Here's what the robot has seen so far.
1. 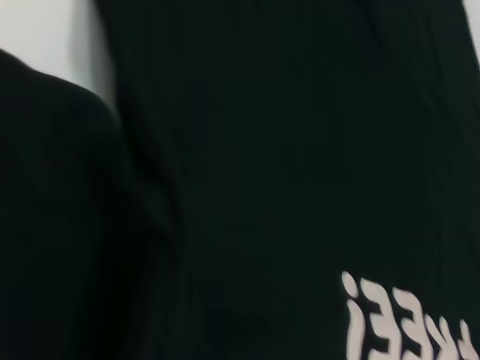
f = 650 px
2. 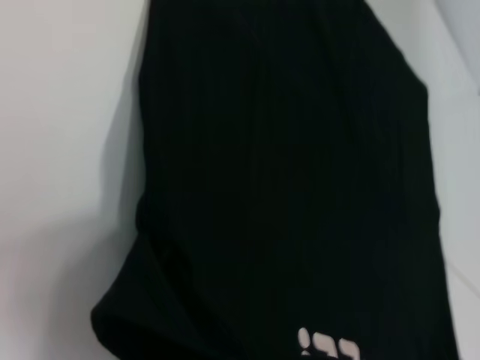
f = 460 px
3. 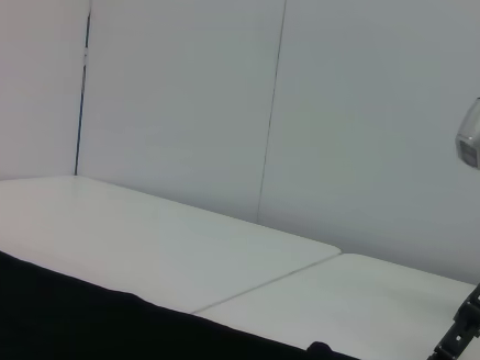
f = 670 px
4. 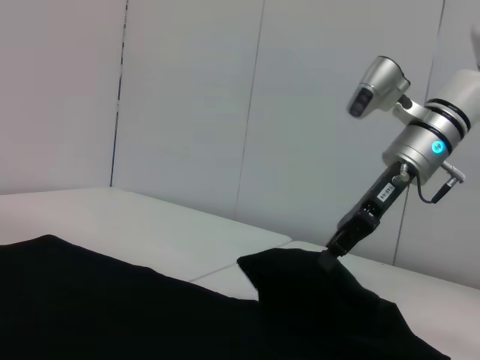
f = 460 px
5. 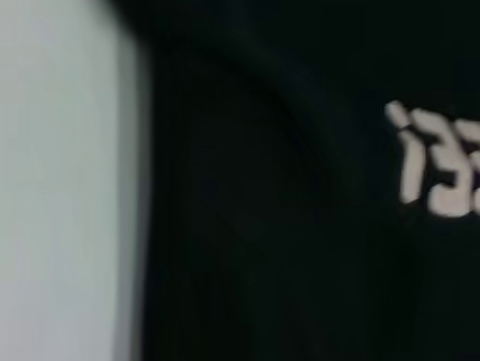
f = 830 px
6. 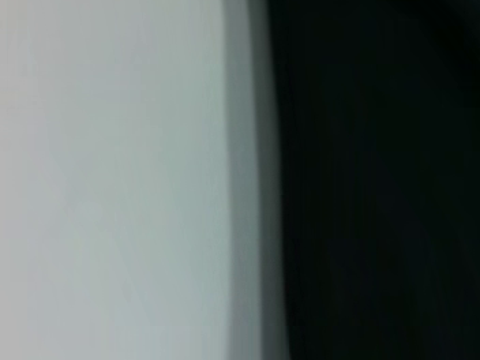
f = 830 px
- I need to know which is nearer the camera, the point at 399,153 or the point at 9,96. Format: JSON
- {"result": "point at 9,96"}
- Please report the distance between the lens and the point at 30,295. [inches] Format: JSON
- {"result_in": 6.5}
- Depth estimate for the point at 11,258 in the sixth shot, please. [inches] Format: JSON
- {"result_in": 6.5}
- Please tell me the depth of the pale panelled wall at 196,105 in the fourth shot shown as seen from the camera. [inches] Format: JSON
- {"result_in": 43.0}
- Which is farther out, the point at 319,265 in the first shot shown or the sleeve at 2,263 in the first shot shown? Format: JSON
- {"result": "point at 319,265 in the first shot shown"}
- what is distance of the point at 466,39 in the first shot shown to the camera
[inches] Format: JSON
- {"result_in": 27.5}
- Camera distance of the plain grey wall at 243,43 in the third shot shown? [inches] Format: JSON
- {"result_in": 41.5}
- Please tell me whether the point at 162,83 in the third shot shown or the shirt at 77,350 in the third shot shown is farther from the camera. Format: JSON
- {"result": "point at 162,83 in the third shot shown"}
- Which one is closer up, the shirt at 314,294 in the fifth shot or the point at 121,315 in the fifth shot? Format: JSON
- {"result": "point at 121,315 in the fifth shot"}
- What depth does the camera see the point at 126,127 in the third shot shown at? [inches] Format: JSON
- {"result_in": 46.2}
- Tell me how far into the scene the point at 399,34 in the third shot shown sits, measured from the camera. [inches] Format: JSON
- {"result_in": 36.9}
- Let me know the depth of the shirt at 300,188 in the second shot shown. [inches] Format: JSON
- {"result_in": 14.9}
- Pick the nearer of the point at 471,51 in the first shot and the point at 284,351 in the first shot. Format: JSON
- {"result": "point at 284,351 in the first shot"}
